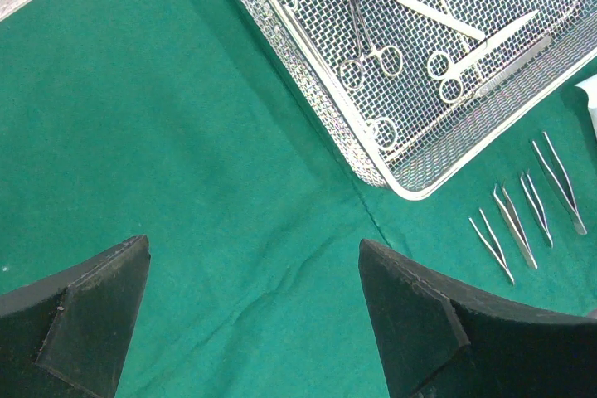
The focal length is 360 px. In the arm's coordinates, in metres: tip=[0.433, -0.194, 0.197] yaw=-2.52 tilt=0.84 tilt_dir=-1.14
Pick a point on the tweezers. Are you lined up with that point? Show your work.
Tweezers: at (560, 184)
Where the gripper would land if it went straight down: (214, 210)
Error right in the image ≈ 0.382 m
Error up in the image ≈ 0.024 m
Image right, in the arm's axes = (cos(yaw), sin(yaw)) = (cos(-2.52), sin(-2.52)) = (-0.813, -0.582)
Image up, in the arm's axes = (-sin(yaw), cos(yaw)) = (0.582, -0.813)
Move = error right × image right + error up × image up = 0.382 × (-0.813, -0.582) + 0.024 × (0.582, -0.813) = (-0.297, -0.242) m
Target = tip + move = (0.433, -0.194) + (-0.297, -0.242) = (0.136, -0.436) m
Length of the move = √((-0.297)² + (-0.242)²) = 0.383 m
Lined up (within 0.02 m)? 0.383 ≥ 0.02, so no
